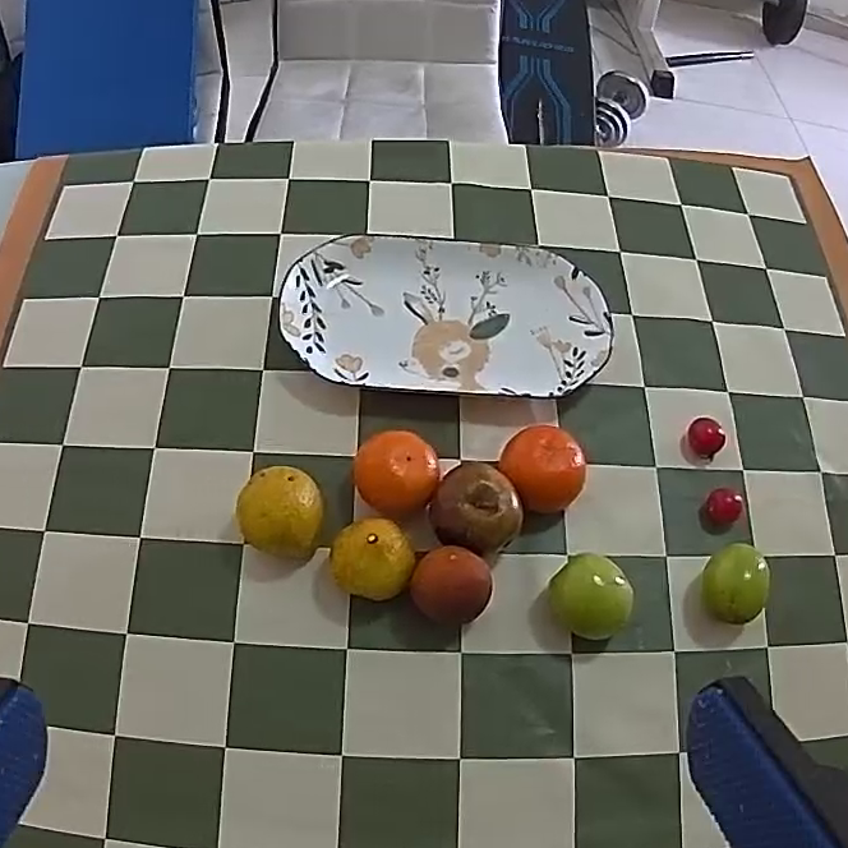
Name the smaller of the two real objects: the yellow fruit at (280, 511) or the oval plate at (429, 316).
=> The yellow fruit.
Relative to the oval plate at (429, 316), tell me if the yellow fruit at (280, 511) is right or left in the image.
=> Left.
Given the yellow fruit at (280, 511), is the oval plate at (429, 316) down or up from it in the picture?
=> Up.
